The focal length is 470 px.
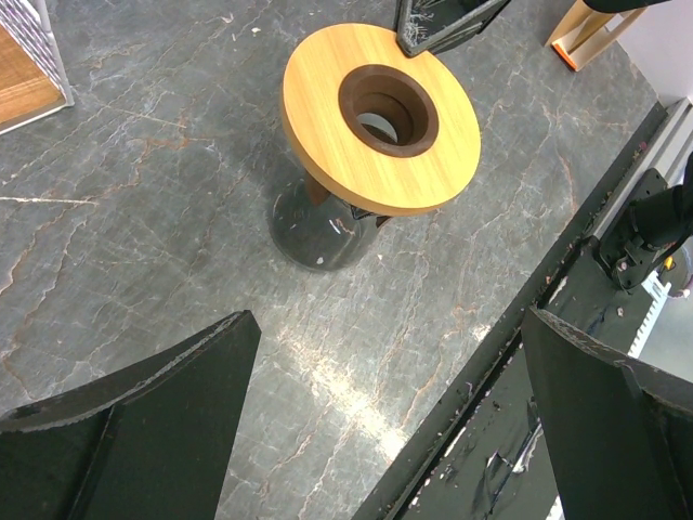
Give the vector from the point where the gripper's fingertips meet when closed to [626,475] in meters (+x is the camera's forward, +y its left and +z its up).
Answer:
(-0.070, -0.037, -0.020)

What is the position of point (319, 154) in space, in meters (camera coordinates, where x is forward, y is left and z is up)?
(0.237, 0.013, 0.053)

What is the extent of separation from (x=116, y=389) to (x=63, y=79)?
32.2 cm

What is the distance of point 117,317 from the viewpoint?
0.329 meters

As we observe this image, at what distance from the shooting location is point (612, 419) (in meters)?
0.084

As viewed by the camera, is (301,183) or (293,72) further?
(301,183)

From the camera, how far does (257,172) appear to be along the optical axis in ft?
1.292

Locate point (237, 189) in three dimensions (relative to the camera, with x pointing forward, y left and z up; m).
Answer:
(0.384, 0.086, 0.057)

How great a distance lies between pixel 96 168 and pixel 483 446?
0.377m

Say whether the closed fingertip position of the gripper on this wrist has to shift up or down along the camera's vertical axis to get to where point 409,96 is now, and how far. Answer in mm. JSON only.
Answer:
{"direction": "up", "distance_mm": 116}

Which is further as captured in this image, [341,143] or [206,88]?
[206,88]

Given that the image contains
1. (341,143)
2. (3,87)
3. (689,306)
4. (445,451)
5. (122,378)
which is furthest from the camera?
(689,306)

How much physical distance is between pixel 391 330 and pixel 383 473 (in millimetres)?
113

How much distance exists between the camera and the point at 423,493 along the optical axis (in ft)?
1.205

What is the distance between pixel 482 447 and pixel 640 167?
451 millimetres

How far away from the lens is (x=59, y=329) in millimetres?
315

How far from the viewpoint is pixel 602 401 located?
8.8 centimetres

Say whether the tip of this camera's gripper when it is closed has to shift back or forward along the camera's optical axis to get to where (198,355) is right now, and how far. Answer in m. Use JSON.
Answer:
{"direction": "back", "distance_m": 0.041}

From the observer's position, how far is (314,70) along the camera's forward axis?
9.97 inches

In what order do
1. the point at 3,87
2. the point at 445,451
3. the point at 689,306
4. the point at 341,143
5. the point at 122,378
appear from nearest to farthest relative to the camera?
the point at 122,378
the point at 341,143
the point at 3,87
the point at 445,451
the point at 689,306

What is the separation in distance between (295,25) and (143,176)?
8.26 inches

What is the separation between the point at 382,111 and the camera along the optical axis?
0.286 metres

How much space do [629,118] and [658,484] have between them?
69.7 centimetres

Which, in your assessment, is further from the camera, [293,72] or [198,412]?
[293,72]

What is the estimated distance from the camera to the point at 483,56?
53.9 cm

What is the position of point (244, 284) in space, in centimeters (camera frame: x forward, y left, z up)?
(36.5, 7.6, -1.9)

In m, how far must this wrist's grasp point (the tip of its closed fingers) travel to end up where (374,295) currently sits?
0.253
